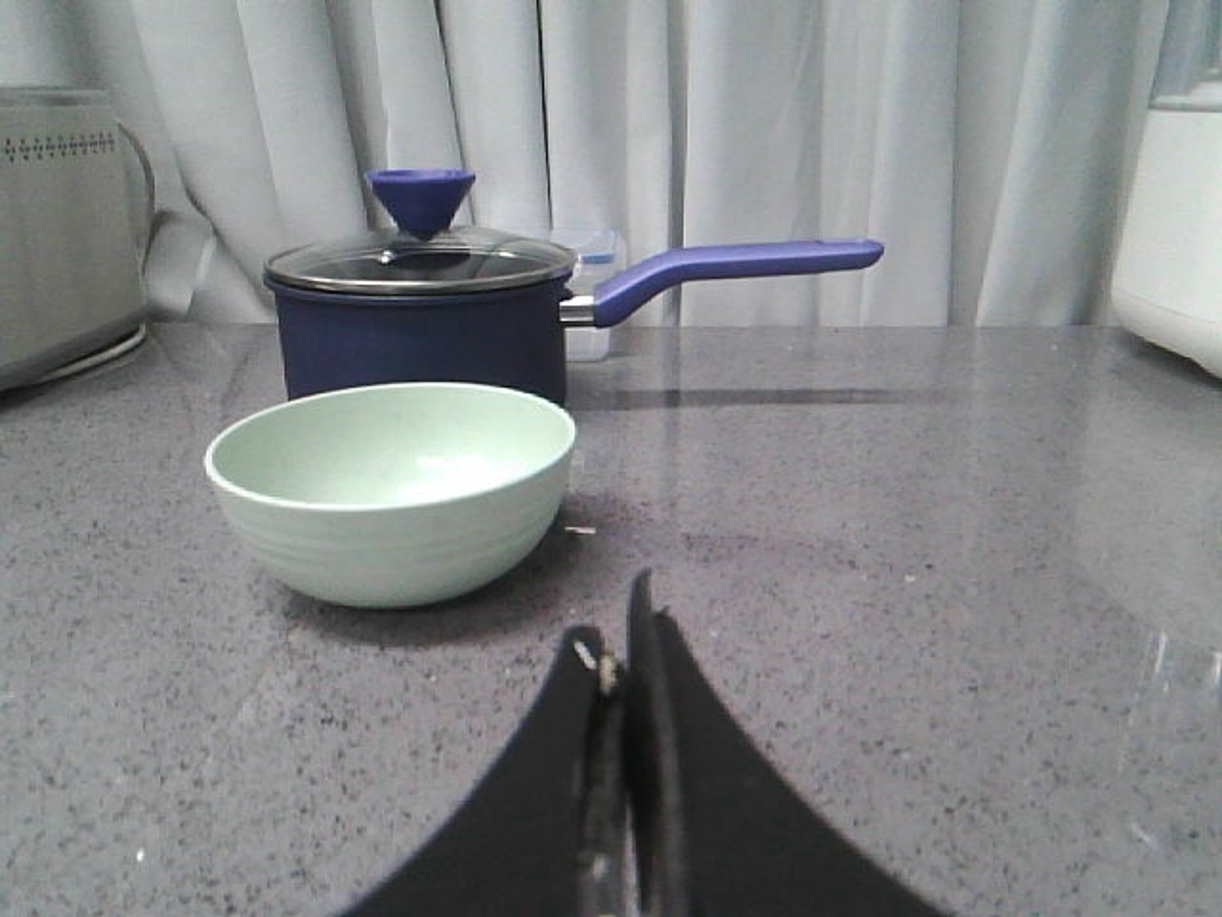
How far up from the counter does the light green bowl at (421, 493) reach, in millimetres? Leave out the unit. 56
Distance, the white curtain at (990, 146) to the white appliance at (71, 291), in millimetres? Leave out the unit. 681
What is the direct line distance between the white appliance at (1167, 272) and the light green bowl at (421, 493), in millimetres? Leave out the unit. 491
